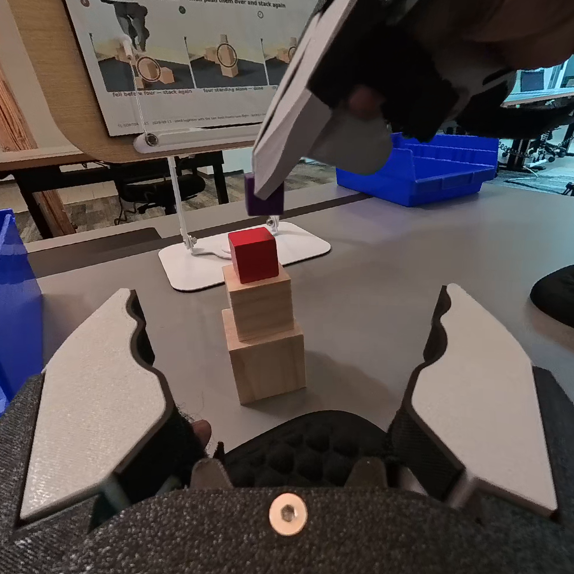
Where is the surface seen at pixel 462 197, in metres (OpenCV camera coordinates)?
(0.349, -0.176, 0.630)

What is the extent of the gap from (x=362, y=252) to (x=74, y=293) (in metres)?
0.377

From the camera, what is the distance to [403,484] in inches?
5.91

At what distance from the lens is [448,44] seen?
146 mm

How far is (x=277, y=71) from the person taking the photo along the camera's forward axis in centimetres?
37.8

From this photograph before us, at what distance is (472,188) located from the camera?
63.4cm

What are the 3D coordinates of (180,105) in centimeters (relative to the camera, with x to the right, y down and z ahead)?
(-11.2, -18.9, 33.6)

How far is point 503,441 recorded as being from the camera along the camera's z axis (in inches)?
2.45

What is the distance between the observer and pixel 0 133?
2037 mm

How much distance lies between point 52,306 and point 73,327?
2.73 inches

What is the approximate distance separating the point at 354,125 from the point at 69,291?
1.313 ft

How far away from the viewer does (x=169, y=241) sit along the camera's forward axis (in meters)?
0.532

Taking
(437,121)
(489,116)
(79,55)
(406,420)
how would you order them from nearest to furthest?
(406,420)
(437,121)
(489,116)
(79,55)

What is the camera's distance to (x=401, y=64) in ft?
0.428

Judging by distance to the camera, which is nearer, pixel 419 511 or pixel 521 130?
pixel 419 511

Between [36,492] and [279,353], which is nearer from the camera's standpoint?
[36,492]

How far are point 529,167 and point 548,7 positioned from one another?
4776mm
